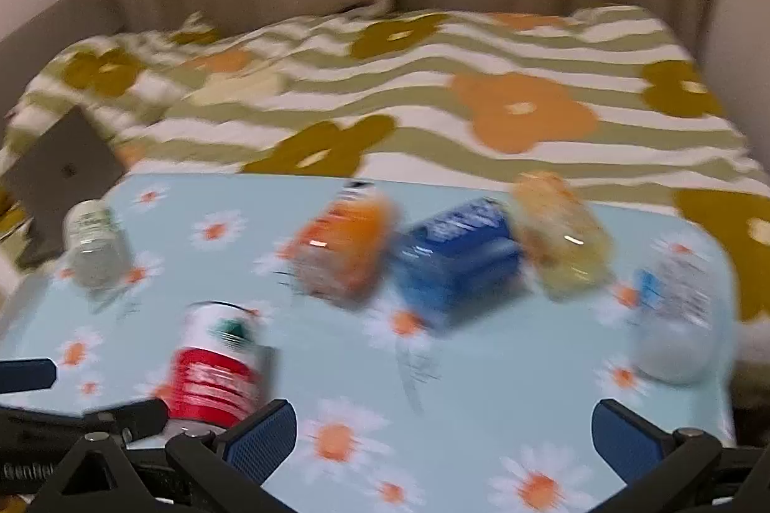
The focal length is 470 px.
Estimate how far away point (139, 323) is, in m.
0.35
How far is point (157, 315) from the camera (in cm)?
35.8
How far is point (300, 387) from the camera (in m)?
0.31
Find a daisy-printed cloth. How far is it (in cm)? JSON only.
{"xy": [466, 427], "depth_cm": 29.0}
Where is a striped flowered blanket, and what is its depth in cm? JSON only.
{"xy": [597, 96], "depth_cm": 83.7}
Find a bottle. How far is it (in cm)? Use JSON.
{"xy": [566, 244], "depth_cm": 31.2}
